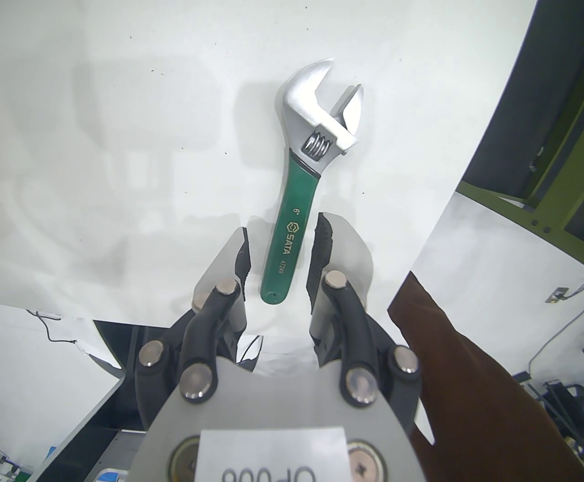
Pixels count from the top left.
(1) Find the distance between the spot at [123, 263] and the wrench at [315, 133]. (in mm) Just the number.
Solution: 160
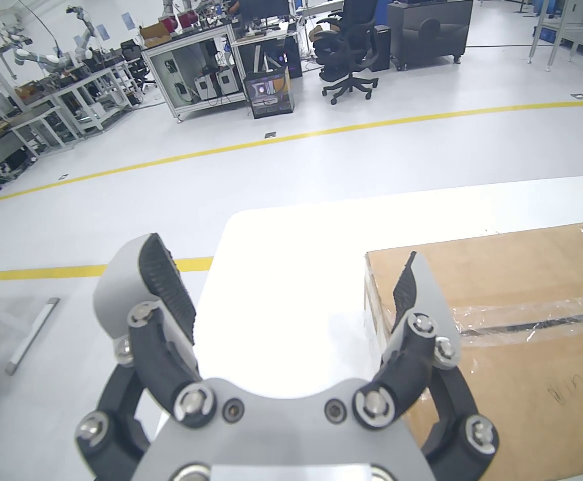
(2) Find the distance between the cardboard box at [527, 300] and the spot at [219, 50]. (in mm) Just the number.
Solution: 4219
